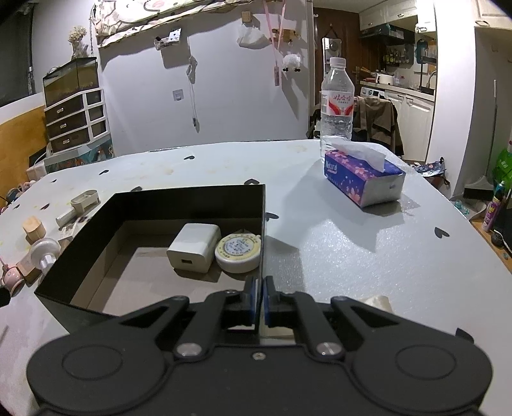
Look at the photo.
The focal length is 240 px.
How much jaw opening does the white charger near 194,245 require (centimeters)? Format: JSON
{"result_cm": 4.8}

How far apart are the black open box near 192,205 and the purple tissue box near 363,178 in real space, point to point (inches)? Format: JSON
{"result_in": 8.9}

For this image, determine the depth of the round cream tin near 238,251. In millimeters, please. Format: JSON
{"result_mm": 239}

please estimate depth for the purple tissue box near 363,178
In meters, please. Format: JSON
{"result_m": 0.303}

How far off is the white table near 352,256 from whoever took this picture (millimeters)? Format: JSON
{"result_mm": 252}

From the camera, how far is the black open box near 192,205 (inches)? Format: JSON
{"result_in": 10.7}

